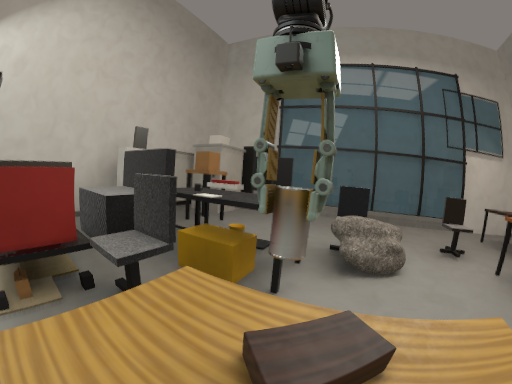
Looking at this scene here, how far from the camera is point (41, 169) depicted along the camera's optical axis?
0.90m

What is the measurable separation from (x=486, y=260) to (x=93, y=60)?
26.151 ft

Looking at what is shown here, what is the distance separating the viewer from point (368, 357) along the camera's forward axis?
0.28 meters

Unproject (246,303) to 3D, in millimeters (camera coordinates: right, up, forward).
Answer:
(-30, -351, 607)

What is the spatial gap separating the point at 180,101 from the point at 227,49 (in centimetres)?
337.2

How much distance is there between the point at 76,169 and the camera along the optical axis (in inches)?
118.64

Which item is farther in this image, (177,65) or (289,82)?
(177,65)

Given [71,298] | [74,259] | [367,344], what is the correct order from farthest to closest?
1. [74,259]
2. [71,298]
3. [367,344]

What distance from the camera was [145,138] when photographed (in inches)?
151.00

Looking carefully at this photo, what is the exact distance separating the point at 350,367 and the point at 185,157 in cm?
563.5

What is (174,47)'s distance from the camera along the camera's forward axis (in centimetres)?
461.8

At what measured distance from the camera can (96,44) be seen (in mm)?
2720

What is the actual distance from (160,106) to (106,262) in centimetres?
423.4

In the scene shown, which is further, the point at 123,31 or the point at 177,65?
the point at 177,65

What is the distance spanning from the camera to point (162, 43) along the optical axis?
423.1 centimetres

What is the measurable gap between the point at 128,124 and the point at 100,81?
47.15 inches

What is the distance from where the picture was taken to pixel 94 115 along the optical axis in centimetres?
317.9

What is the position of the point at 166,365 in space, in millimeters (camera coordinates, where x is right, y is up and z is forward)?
(-187, -362, 312)

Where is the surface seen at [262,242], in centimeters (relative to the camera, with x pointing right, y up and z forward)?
(9.1, -70.4, 291.0)

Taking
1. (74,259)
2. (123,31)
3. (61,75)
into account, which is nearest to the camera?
(74,259)

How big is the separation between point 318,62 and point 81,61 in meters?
4.80

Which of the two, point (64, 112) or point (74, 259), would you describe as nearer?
point (74, 259)

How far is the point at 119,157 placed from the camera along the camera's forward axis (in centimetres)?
348.6
